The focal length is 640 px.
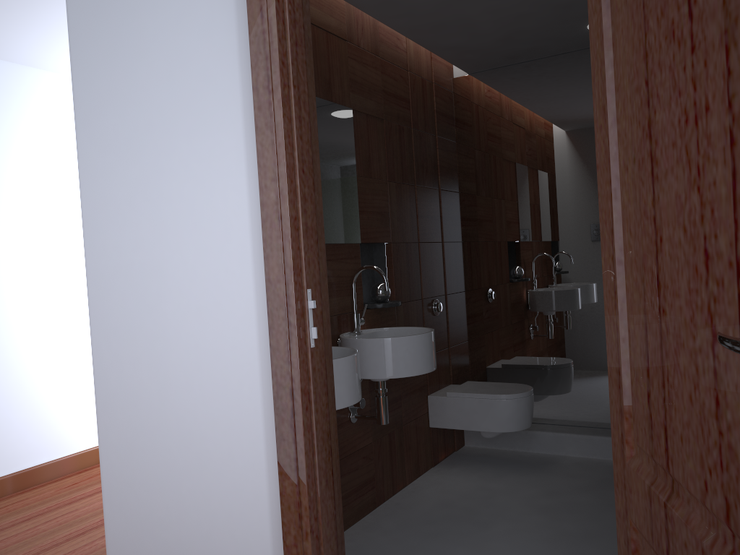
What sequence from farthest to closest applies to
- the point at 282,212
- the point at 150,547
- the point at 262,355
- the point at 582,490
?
1. the point at 582,490
2. the point at 150,547
3. the point at 262,355
4. the point at 282,212

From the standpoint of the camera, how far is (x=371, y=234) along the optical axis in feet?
10.3

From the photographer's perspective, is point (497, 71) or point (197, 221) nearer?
point (197, 221)

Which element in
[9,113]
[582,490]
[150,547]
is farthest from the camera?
[9,113]

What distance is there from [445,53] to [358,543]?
8.49ft

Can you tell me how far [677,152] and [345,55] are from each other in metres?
2.45

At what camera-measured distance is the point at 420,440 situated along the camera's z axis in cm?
350

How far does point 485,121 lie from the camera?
3984 mm

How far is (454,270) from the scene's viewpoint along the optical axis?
397 cm

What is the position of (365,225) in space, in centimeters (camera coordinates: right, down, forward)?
(-2, -25, 309)

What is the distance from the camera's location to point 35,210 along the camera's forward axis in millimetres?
3819

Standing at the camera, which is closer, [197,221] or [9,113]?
[197,221]

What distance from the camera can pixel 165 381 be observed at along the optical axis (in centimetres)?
177

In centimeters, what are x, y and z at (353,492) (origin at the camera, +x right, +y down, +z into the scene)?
(-8, 97, 290)

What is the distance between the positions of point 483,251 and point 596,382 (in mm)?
1030

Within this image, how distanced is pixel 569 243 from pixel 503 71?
3.70ft

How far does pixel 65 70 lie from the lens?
12.9 feet

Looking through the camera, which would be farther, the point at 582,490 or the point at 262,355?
the point at 582,490

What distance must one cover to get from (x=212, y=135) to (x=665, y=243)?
1.17 meters

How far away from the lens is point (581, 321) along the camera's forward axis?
12.3 feet

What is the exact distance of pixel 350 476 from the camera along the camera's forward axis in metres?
2.88

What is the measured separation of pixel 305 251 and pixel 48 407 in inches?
120

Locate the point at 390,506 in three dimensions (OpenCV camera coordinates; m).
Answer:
(0.10, 1.10, 3.09)
